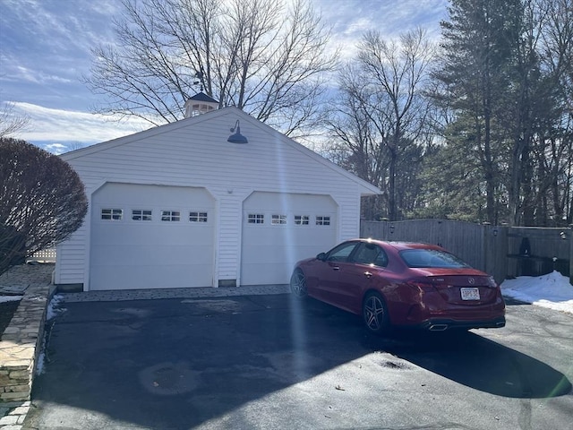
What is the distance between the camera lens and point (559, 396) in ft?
15.3

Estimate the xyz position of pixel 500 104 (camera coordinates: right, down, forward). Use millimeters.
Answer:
(9068, -4676, 19953)

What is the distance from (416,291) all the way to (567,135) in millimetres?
17681

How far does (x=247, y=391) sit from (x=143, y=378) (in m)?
1.14

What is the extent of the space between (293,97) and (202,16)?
6440 mm

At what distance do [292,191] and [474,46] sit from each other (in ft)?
44.0

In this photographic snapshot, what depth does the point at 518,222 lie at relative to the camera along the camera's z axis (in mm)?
20422

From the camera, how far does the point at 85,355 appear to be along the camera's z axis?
561cm

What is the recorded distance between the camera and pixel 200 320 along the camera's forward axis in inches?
298

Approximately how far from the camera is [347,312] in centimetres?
800

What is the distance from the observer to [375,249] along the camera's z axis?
7.50m

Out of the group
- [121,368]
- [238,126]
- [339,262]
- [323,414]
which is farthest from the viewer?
[238,126]

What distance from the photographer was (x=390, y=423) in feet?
13.1

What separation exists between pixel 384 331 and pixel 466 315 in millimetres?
1137

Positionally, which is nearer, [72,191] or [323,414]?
[323,414]

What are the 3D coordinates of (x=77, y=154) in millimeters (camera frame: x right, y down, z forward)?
(-4286, -1239, 9672)

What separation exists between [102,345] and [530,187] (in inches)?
788

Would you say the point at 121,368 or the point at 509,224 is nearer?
the point at 121,368

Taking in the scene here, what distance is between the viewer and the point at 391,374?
5.22 metres

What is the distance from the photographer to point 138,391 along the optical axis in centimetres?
454

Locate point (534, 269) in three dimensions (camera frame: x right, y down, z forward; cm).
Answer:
(646, 141, 1227)

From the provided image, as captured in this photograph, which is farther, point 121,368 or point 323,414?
point 121,368

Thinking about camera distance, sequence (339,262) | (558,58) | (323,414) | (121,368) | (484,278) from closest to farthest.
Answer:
(323,414)
(121,368)
(484,278)
(339,262)
(558,58)
